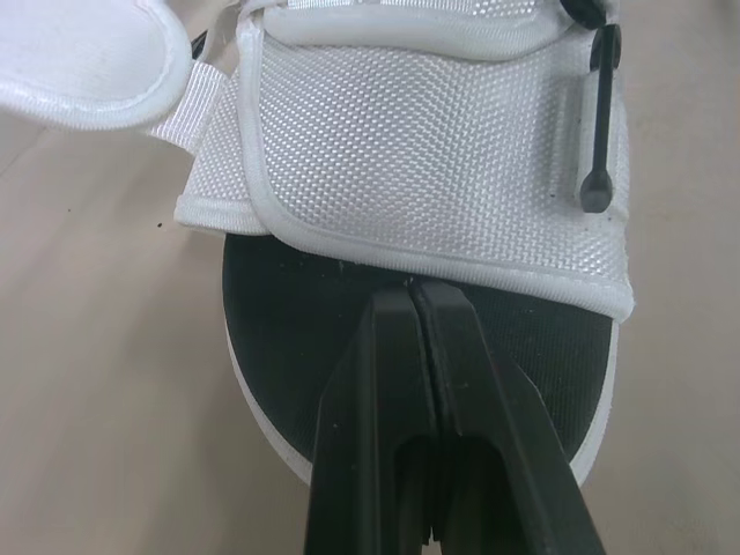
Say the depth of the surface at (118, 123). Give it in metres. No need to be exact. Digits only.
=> 0.11
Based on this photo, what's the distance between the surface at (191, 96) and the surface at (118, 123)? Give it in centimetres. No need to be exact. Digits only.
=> 2
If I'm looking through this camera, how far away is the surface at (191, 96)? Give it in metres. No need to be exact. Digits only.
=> 0.12
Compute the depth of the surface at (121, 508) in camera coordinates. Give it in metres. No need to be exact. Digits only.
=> 0.12
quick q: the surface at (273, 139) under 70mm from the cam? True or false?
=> False
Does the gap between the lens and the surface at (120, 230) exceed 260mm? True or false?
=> False
